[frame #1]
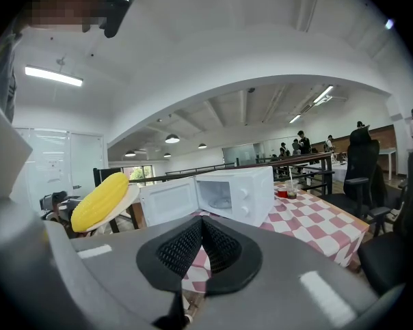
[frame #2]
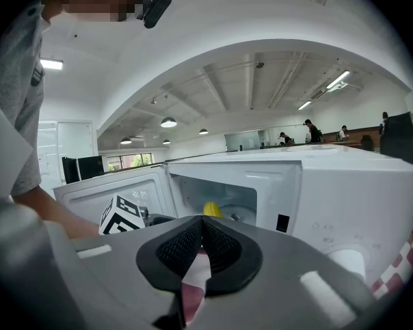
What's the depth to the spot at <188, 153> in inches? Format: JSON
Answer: {"result_in": 221.4}
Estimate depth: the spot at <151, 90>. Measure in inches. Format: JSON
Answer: {"result_in": 49.2}
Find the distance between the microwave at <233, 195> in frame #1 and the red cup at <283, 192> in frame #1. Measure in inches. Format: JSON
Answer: {"result_in": 19.7}
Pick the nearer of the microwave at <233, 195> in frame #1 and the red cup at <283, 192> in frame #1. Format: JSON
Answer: {"result": "microwave"}
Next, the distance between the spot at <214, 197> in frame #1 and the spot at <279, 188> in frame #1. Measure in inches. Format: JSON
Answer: {"result_in": 25.0}
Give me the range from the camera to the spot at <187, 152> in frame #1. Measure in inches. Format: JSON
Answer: {"result_in": 199.4}
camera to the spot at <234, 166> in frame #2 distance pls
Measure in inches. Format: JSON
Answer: {"result_in": 4.8}
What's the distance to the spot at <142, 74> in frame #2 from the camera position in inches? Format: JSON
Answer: {"result_in": 43.7}
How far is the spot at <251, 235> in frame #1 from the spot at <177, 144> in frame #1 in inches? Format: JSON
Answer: {"result_in": 213.8}
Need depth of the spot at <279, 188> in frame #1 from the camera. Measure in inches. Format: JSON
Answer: {"result_in": 33.9}
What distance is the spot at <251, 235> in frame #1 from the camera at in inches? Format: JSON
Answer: {"result_in": 2.7}
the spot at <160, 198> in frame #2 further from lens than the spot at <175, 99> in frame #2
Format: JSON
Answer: {"result": false}
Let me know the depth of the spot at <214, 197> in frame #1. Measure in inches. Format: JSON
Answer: {"result_in": 31.1}
